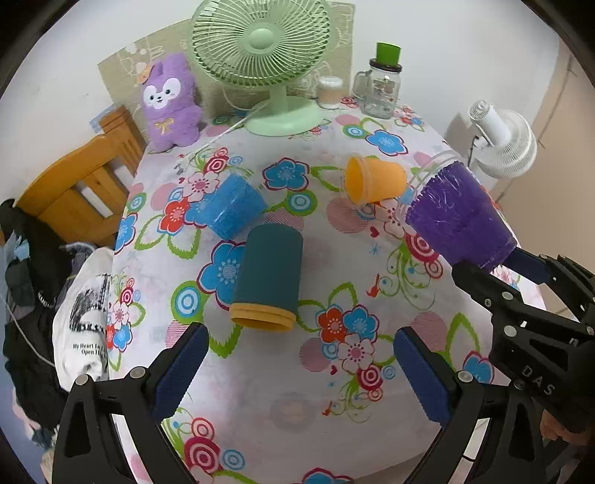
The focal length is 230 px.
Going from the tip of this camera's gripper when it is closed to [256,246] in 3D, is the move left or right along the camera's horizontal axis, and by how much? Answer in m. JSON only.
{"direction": "left", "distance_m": 0.044}

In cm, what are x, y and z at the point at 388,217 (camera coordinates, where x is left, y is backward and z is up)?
(-12.7, -30.4, 5.9)

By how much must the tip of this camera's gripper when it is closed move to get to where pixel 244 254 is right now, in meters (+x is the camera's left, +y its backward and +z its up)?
(0.057, -0.105, 0.040)

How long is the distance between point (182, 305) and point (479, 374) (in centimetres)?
39.6

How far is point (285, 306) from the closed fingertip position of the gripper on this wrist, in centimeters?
7.6

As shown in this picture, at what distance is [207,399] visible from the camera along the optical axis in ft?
0.68

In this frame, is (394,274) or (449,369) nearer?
(449,369)

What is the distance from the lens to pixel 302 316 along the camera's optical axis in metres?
0.25

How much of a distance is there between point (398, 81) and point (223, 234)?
0.47 metres

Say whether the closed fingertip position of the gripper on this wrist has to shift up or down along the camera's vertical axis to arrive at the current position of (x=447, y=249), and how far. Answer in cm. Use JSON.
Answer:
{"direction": "up", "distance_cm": 4.1}

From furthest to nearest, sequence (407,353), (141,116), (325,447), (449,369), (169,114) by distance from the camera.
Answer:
1. (141,116)
2. (169,114)
3. (325,447)
4. (407,353)
5. (449,369)

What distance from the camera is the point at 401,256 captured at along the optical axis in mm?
277

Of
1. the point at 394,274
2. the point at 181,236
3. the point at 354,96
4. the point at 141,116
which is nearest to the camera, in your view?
the point at 394,274

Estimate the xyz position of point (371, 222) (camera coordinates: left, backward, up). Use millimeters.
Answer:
(-99, -301, 51)

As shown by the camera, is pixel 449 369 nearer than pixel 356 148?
Yes

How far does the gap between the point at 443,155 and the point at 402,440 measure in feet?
0.92

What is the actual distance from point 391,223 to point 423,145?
0.25 m

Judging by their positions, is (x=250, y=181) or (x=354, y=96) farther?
(x=354, y=96)

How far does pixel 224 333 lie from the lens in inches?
9.54

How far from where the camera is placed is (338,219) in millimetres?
305

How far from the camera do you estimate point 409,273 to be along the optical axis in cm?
26.5

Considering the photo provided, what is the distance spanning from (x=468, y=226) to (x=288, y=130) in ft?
1.28

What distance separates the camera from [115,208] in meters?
0.55

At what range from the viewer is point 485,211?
0.353 feet

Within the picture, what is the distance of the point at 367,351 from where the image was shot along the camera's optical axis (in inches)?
8.95

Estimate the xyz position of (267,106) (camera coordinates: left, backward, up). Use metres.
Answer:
(0.068, -0.406, 0.326)
